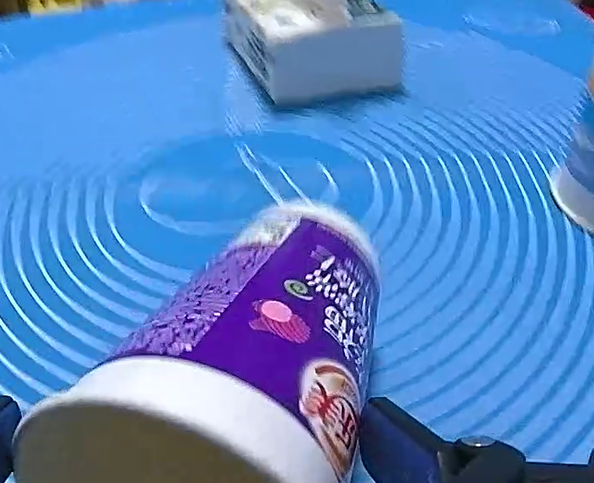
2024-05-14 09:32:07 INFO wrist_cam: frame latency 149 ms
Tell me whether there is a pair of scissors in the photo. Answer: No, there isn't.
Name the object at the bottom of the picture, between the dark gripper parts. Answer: A purple and white cup
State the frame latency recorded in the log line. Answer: The recorded frame latency is 149 ms.
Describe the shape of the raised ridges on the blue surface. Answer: The ridges form curved, concentric rings.
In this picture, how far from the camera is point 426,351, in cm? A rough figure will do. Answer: 23 cm
